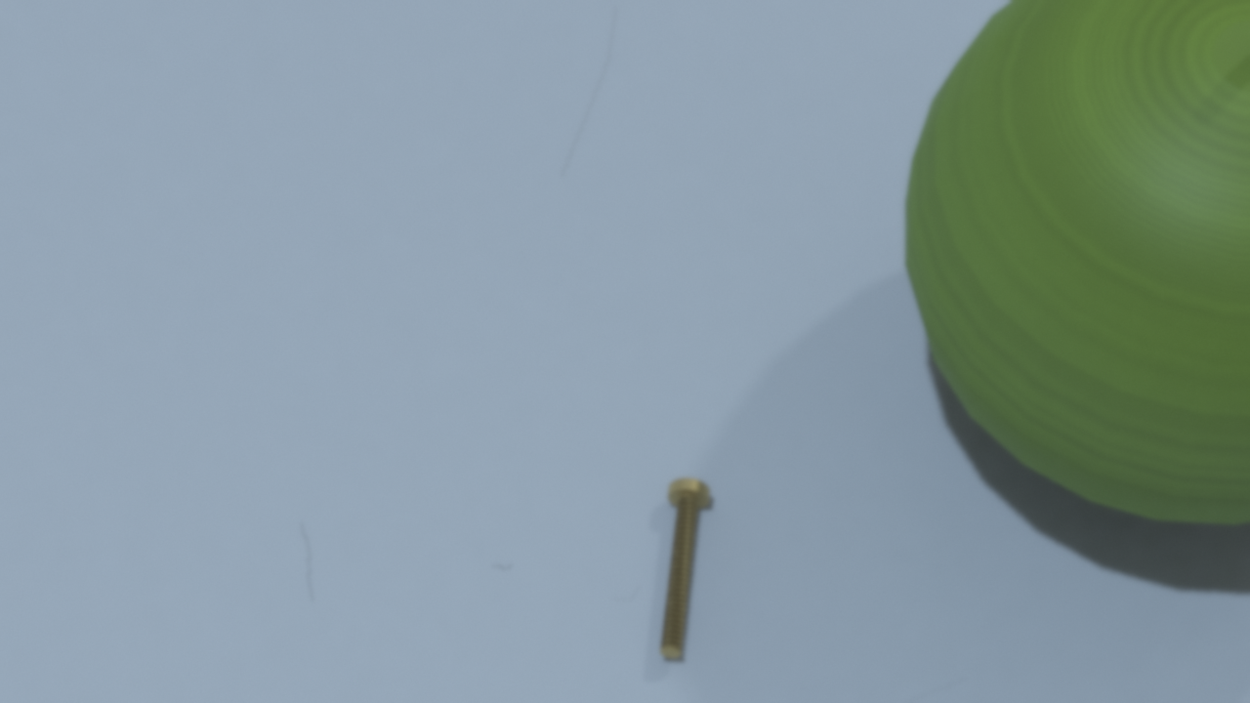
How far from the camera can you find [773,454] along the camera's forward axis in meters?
0.360

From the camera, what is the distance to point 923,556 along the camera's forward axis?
1.153ft

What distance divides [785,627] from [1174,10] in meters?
0.095

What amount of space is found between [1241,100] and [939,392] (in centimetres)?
7.6

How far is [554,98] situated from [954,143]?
8.7cm

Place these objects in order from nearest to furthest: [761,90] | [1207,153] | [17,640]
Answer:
[1207,153] < [17,640] < [761,90]

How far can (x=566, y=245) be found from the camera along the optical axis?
1.239 ft

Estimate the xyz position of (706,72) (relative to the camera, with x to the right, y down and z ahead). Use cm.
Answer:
(1.2, -4.2, 39.4)

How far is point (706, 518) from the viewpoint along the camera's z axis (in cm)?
35.4

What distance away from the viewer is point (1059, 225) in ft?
1.007

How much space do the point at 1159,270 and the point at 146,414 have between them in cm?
14.3

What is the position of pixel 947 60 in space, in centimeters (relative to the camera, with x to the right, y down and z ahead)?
(4.9, -4.4, 39.5)

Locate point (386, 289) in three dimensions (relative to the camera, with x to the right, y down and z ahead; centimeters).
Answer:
(-3.4, -0.9, 37.4)

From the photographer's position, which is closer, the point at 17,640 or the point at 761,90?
the point at 17,640

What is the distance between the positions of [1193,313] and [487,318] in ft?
0.361

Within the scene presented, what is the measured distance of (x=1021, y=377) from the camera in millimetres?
317

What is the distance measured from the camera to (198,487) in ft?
1.170

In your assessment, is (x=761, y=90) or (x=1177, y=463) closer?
(x=1177, y=463)

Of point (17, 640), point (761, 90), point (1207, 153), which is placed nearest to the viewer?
point (1207, 153)

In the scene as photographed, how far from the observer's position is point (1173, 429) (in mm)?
310

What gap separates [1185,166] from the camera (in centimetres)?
30.1
